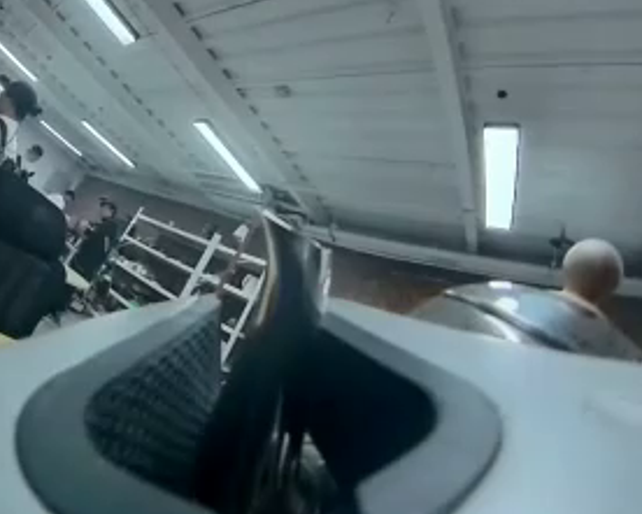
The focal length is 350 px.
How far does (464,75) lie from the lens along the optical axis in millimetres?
1569

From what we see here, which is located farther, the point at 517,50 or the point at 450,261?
the point at 450,261

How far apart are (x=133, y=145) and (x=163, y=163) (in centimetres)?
47.2

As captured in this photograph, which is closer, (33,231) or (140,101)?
(33,231)

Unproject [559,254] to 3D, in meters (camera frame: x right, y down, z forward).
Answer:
(1.882, 0.079, 2.678)

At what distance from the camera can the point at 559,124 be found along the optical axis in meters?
1.653

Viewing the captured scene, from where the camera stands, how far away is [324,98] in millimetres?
2127

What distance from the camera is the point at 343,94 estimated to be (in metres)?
2.029

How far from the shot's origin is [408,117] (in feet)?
6.656

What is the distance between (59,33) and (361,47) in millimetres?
2821

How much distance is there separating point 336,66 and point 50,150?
3.435m

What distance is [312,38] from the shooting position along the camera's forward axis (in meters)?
1.668

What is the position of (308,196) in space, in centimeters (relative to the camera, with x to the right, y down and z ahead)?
(-12.1, -59.5, 351.7)

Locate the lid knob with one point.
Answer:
(589, 270)

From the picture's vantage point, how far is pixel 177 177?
3.833m

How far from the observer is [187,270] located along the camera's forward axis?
3787 millimetres

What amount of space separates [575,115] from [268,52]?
177.3 centimetres

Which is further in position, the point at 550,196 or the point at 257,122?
the point at 257,122
